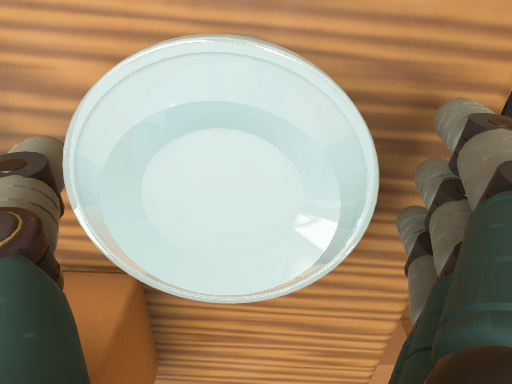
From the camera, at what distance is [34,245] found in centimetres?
11.9

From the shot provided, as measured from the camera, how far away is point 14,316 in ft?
0.299

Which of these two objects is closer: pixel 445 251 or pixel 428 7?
pixel 445 251

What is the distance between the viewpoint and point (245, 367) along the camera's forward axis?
400 mm

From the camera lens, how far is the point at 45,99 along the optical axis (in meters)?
0.215

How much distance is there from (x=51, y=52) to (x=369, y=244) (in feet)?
0.892

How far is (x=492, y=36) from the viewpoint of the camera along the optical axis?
0.194 meters

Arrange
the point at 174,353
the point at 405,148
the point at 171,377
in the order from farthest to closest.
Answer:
the point at 171,377
the point at 174,353
the point at 405,148

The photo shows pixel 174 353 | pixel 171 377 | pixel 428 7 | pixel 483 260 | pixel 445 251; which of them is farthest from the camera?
pixel 171 377

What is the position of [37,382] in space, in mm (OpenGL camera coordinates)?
(-52, -46, -79)

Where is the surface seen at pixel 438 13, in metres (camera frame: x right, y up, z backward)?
(0.104, 0.101, -0.187)

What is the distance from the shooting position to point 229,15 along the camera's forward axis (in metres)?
0.188

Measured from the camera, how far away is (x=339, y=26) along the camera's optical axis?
19.1 cm

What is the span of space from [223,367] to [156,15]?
0.380 metres

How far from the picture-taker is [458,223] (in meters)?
0.147

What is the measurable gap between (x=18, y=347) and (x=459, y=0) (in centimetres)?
24.8

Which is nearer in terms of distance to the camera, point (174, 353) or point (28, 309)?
point (28, 309)

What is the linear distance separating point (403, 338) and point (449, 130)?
139.3 cm

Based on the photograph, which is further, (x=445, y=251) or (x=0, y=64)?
(x=0, y=64)

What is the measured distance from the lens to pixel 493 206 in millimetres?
97

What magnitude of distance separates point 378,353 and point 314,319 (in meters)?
0.104

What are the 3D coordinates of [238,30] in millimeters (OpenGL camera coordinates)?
(-10, 94, -192)

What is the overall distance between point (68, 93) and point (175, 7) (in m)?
0.090
